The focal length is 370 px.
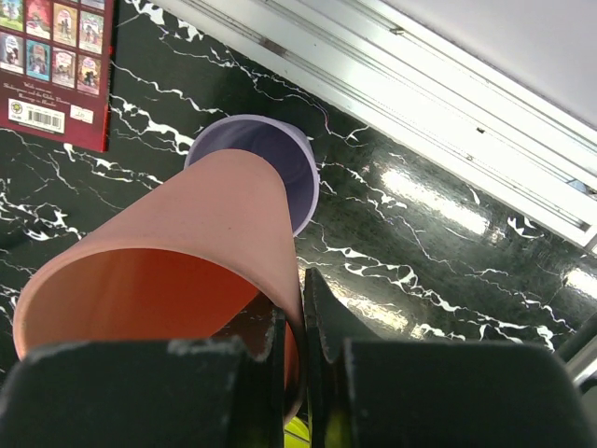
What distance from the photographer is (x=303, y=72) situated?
0.325 m

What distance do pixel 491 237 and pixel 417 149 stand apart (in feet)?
0.382

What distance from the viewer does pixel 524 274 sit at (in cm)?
36.9

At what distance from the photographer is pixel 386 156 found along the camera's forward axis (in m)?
0.343

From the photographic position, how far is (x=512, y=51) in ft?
0.998

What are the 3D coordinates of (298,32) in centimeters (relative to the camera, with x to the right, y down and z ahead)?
(-0.4, -17.0, 31.5)

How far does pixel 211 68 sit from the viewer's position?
0.332 meters

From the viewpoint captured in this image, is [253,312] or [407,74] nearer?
[253,312]

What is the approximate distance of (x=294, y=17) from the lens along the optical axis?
0.311 metres

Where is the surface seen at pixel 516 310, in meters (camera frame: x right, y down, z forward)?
(0.227, 0.087, 0.384)

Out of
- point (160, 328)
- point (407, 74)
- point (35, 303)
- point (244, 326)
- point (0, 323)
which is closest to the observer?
point (244, 326)

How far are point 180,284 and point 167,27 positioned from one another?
0.855 ft

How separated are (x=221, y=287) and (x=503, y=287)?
0.315 metres

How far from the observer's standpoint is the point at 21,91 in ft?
1.140

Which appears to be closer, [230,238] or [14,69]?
[230,238]

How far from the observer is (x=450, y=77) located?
31.5 cm

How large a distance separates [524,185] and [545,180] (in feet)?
0.064

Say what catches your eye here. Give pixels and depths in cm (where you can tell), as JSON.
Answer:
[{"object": "pink cup", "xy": [159, 252]}, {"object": "lavender cup", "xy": [300, 163]}, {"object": "table", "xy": [401, 252], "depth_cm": 37.4}]
